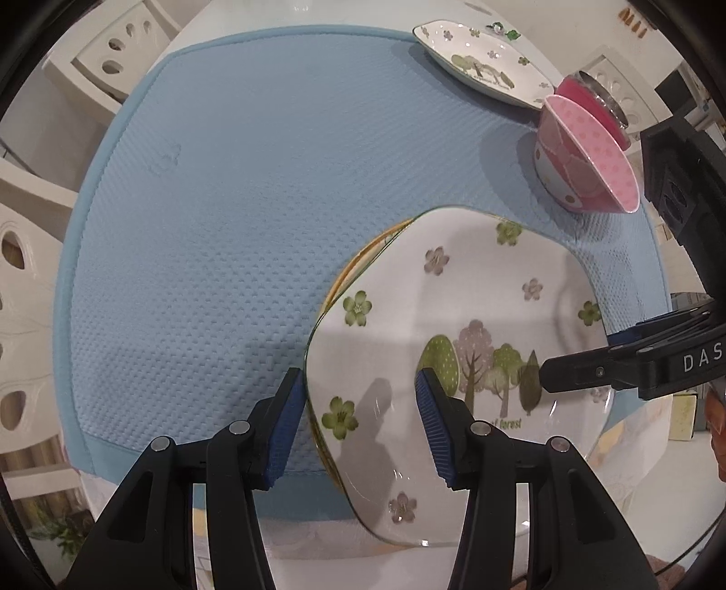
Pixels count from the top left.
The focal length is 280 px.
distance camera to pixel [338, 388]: 4.0 inches
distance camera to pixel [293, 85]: 7.2 inches
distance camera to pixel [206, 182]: 6.0 inches
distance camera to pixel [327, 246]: 6.0 inches
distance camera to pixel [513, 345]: 5.7 inches
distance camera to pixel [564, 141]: 5.8 inches
